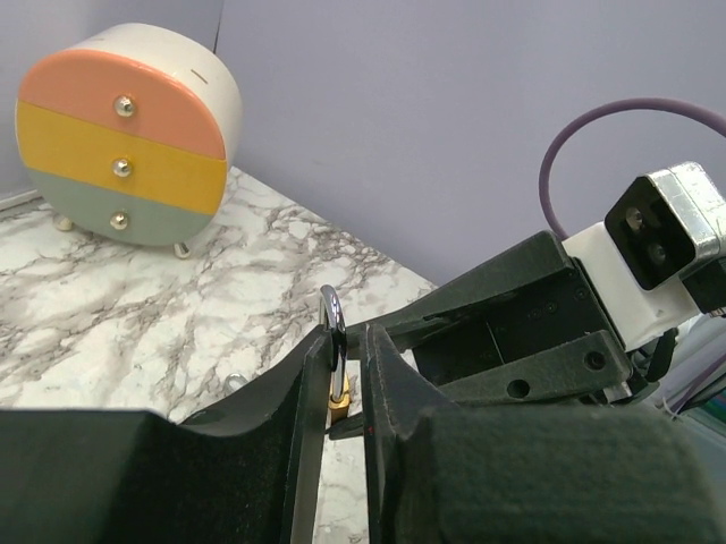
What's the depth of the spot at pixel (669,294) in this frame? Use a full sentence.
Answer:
The spot at pixel (669,294) has a depth from the camera of 19 cm.
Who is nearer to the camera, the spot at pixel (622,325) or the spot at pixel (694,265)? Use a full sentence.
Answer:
Out of the spot at pixel (622,325) and the spot at pixel (694,265), closest to the camera is the spot at pixel (694,265).
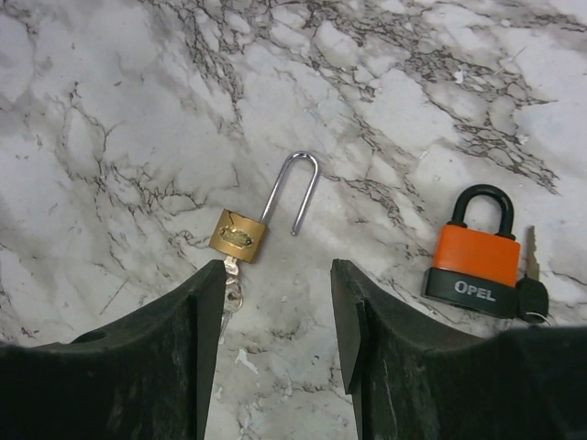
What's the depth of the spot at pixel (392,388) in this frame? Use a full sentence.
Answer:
The spot at pixel (392,388) has a depth from the camera of 6 cm.
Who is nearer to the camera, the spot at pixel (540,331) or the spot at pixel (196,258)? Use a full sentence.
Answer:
Out of the spot at pixel (540,331) and the spot at pixel (196,258), closest to the camera is the spot at pixel (540,331).
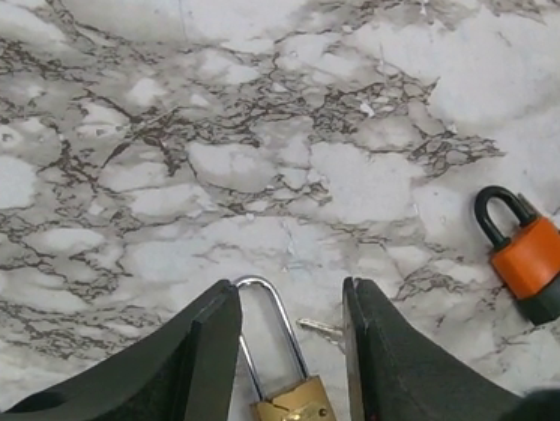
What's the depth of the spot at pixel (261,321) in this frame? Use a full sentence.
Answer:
The spot at pixel (261,321) has a depth from the camera of 24 cm.
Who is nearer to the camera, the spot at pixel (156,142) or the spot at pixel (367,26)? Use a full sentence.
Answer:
Out of the spot at pixel (156,142) and the spot at pixel (367,26), closest to the camera is the spot at pixel (156,142).
